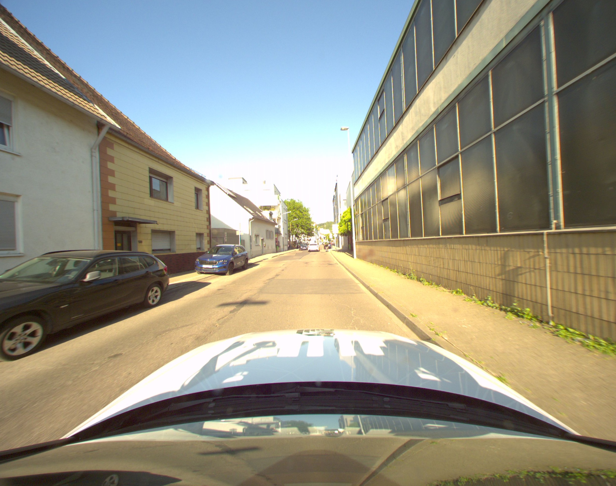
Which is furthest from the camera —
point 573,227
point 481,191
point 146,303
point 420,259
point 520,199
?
point 420,259

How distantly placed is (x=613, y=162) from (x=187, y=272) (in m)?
16.0

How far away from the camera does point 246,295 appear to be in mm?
7217

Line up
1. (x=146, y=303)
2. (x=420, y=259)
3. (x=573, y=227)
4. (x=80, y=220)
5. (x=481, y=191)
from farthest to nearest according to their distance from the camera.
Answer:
(x=80, y=220)
(x=420, y=259)
(x=146, y=303)
(x=481, y=191)
(x=573, y=227)

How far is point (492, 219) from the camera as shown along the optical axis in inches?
177

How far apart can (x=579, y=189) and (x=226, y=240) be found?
67.8 feet

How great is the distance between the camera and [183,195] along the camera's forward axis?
13.8m

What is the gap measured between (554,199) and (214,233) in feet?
65.9

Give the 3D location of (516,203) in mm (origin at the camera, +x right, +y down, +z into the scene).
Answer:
(3516, -655, 3961)

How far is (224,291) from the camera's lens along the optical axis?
8.41m

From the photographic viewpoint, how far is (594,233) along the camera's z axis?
2767mm

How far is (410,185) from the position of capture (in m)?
7.93

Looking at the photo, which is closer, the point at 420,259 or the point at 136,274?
the point at 136,274

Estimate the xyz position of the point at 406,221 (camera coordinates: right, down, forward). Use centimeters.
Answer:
(347, -74, 852)

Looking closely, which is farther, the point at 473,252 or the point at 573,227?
the point at 473,252

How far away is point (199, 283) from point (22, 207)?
18.5 ft

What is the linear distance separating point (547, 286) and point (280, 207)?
4214cm

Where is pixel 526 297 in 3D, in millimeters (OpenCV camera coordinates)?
(3469, 894, 3723)

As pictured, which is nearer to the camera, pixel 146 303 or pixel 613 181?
pixel 613 181

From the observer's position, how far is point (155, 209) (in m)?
11.5

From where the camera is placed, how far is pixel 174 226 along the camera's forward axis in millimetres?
12887

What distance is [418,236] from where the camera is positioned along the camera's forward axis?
25.1 feet

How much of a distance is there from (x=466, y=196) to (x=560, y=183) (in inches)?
78.5
